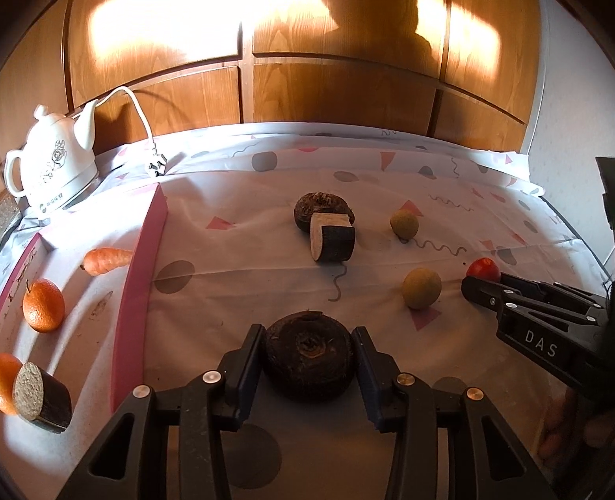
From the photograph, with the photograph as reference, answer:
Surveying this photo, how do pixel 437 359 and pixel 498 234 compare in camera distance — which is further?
pixel 498 234

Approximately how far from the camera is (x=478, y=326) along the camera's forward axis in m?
0.13

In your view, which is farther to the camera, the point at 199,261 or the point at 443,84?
the point at 443,84

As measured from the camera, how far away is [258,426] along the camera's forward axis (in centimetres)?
8.4

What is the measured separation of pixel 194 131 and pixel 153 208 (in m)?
0.26

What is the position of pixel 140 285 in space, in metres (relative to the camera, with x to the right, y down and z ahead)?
(-0.100, 0.019, 0.118)

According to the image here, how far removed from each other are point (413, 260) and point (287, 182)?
0.16 metres

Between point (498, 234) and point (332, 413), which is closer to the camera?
point (332, 413)

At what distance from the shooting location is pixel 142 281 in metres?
0.12

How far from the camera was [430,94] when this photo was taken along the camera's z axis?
1.267ft

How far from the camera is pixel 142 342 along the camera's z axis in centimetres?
10.3

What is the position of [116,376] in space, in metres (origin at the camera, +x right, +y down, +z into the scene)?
(-0.078, 0.050, 0.065)

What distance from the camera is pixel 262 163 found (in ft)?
0.91

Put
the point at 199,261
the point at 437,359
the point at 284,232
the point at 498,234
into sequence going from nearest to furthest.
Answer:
the point at 437,359, the point at 199,261, the point at 284,232, the point at 498,234

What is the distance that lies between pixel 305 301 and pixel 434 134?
0.51 m

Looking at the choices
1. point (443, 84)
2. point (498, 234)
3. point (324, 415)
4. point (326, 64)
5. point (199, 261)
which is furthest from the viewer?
point (443, 84)

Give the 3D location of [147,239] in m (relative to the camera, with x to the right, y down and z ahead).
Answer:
(-0.112, -0.009, 0.143)

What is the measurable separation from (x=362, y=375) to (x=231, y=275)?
0.10 m

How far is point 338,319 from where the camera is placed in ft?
0.44

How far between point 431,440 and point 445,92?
1.923ft

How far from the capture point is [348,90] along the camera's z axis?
37.7cm

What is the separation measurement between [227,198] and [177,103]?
290 mm

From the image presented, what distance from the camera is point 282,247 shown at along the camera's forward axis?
0.588 feet
